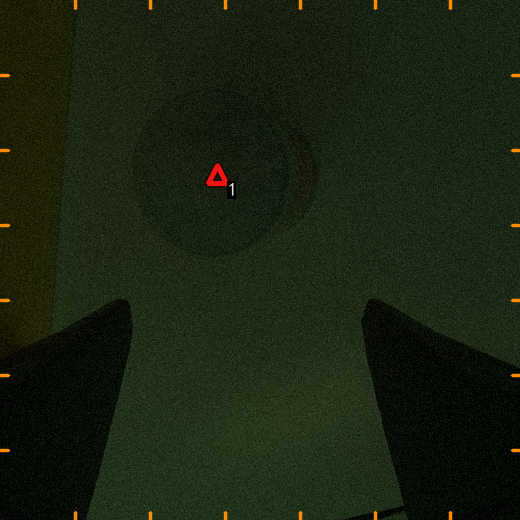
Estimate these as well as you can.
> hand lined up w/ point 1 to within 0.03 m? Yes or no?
Yes.
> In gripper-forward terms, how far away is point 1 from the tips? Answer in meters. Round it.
0.06 m.
